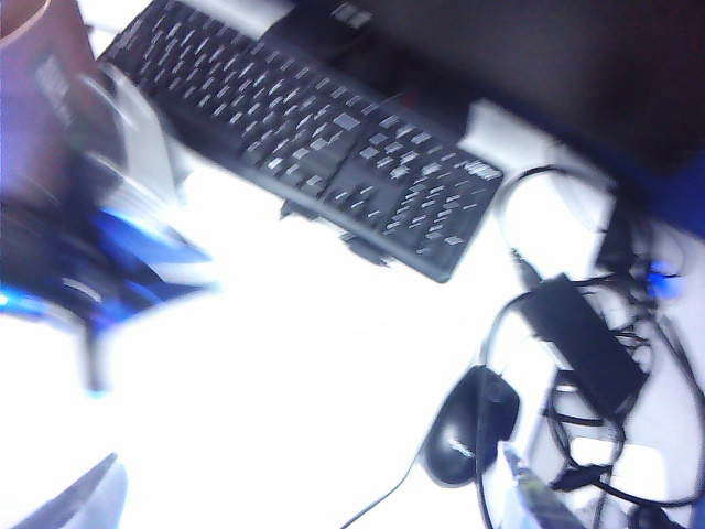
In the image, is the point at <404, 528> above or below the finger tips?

In the image, the point at <404, 528> is below the finger tips.

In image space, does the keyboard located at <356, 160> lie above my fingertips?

Yes.

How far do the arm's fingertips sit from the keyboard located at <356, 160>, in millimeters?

Distance is 450 millimeters.

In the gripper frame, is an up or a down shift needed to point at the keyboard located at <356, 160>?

It's down in the gripper's frame.

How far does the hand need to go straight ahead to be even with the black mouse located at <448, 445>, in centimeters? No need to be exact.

About 21 centimeters, forward only.

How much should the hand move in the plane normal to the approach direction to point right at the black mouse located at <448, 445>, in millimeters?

Shift 77 millimeters right and 257 millimeters down.

